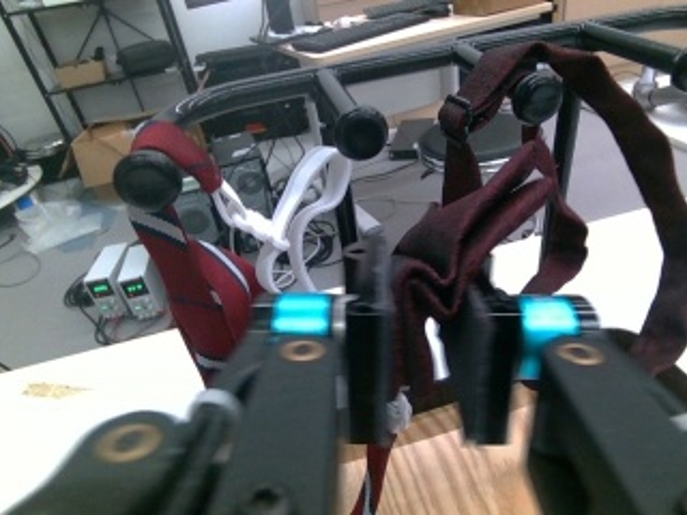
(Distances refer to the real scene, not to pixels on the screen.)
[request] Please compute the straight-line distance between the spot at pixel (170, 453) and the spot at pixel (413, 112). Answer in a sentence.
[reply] A straight line from the spot at pixel (170, 453) to the spot at pixel (413, 112) would be 196.9 centimetres long.
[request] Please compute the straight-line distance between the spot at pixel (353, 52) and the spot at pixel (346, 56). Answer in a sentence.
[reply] A straight line from the spot at pixel (353, 52) to the spot at pixel (346, 56) would be 2.4 centimetres long.
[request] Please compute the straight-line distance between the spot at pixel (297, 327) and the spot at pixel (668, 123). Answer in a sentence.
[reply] A straight line from the spot at pixel (297, 327) to the spot at pixel (668, 123) would be 242.8 centimetres long.
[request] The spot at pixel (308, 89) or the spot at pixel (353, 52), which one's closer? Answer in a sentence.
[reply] Looking at the spot at pixel (353, 52) and the spot at pixel (308, 89), what sits nearer the lens is the spot at pixel (308, 89).
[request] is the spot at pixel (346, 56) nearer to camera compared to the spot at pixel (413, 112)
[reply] yes
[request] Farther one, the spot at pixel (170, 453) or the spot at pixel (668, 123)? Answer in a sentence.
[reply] Checking the spot at pixel (170, 453) against the spot at pixel (668, 123), the farther from the camera turns out to be the spot at pixel (668, 123).
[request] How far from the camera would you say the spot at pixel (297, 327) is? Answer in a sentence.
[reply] In camera coordinates, the spot at pixel (297, 327) has a depth of 8.2 centimetres.
